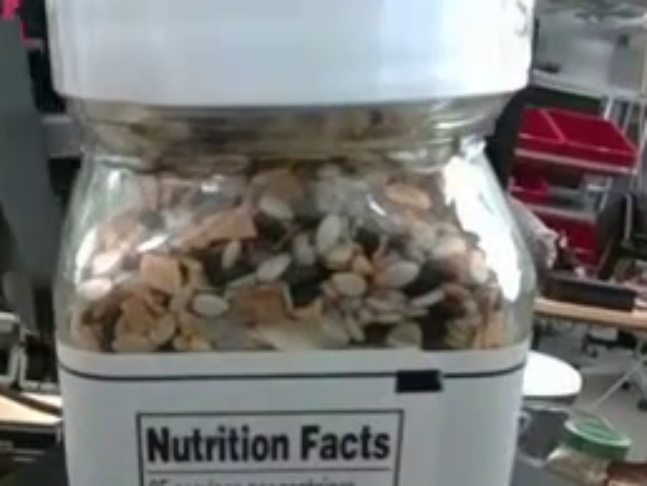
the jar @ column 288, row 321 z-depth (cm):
6
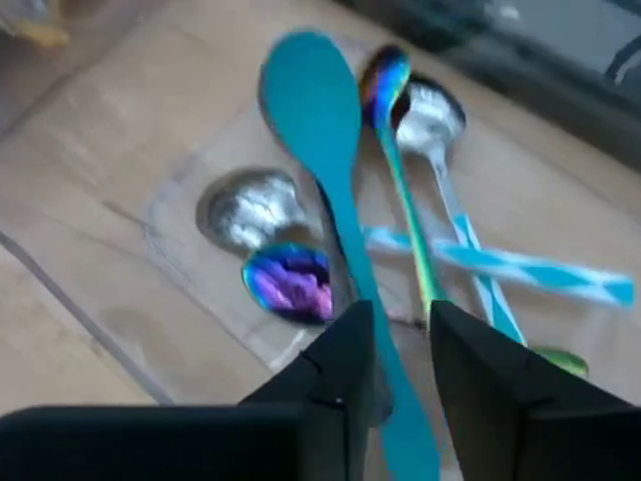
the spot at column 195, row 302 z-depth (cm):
19
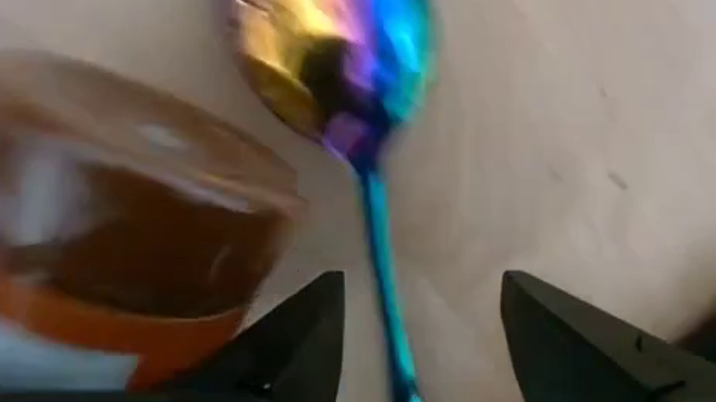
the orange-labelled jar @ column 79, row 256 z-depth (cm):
7
